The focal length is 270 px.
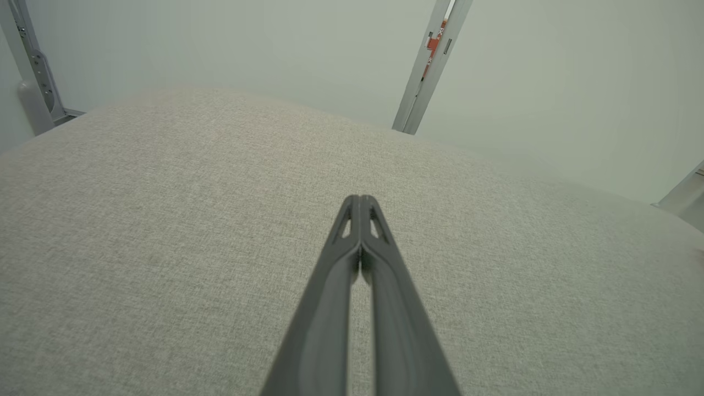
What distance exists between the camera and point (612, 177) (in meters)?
0.84

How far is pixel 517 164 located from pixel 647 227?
18.08 inches

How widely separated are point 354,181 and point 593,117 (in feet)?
2.73

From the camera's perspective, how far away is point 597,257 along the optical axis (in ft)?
0.93

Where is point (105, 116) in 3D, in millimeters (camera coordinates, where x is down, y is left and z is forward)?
(-84, 284, 299)

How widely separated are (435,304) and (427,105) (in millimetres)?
640

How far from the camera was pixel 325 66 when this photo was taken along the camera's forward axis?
2.230 feet

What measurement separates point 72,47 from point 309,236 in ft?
3.04

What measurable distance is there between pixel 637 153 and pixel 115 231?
3.985 ft

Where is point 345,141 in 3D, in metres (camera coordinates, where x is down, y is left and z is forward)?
(-0.064, 0.008, 0.356)

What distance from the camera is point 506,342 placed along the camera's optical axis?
185 mm

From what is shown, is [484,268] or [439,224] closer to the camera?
[484,268]

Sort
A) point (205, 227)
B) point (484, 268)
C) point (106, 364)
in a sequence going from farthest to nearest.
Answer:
point (484, 268)
point (205, 227)
point (106, 364)

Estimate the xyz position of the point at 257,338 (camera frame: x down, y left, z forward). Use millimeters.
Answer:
(87, 55, 155)

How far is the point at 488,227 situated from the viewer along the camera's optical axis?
27.4 centimetres

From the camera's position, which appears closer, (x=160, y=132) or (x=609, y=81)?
(x=160, y=132)

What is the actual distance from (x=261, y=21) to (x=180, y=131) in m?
0.47

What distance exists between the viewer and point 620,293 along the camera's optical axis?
0.25 metres

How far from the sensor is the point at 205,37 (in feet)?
2.13

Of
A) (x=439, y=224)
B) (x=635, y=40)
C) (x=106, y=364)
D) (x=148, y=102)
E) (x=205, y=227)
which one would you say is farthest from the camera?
(x=635, y=40)

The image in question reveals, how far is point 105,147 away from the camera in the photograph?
24.8cm

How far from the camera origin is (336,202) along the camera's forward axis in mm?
253

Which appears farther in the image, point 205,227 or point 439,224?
point 439,224
